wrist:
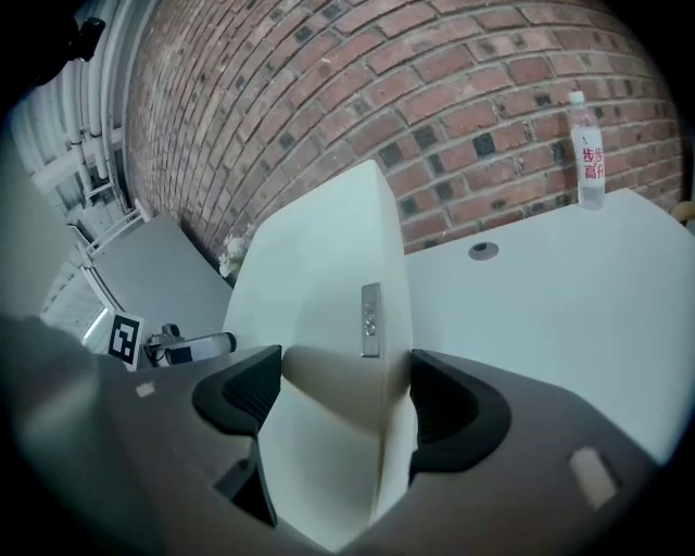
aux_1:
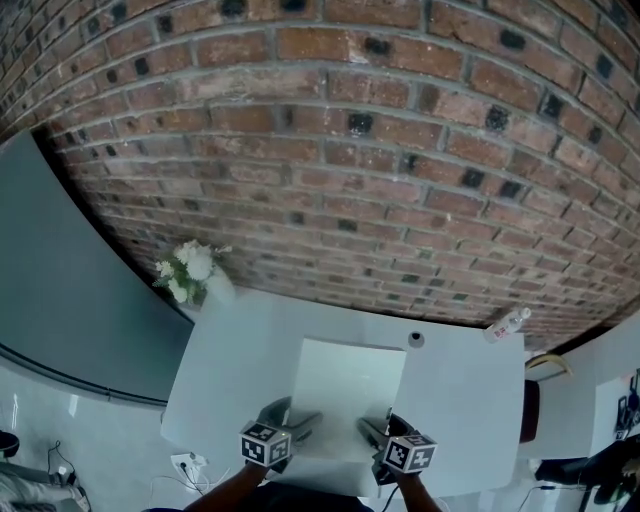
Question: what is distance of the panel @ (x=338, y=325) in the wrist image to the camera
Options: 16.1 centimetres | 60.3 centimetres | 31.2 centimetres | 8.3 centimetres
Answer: 8.3 centimetres

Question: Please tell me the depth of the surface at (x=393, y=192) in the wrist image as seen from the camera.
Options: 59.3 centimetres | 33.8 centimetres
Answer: 33.8 centimetres

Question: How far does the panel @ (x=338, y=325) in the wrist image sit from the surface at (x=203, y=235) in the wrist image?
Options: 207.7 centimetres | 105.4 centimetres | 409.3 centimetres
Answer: 105.4 centimetres

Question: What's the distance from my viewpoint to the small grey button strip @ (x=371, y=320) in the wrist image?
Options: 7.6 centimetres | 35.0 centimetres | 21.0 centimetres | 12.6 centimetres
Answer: 7.6 centimetres

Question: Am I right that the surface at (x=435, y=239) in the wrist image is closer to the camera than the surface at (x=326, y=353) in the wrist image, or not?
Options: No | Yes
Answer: No

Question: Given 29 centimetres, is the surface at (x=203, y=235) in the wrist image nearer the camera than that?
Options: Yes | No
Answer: No

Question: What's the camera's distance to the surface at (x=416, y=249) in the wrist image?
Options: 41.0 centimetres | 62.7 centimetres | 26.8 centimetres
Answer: 41.0 centimetres

